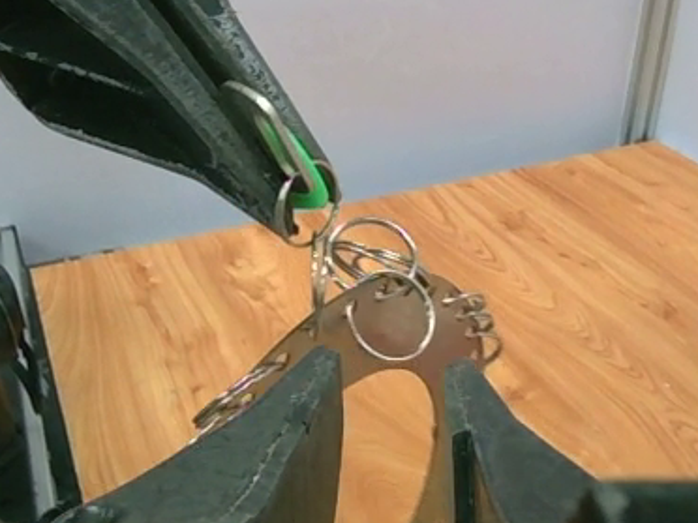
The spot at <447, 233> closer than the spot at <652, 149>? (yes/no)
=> Yes
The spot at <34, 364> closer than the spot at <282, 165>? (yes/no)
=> No
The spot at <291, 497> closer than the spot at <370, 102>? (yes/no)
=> Yes
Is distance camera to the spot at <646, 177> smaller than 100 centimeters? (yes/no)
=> Yes
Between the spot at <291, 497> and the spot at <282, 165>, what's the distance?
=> ~7.9 centimeters
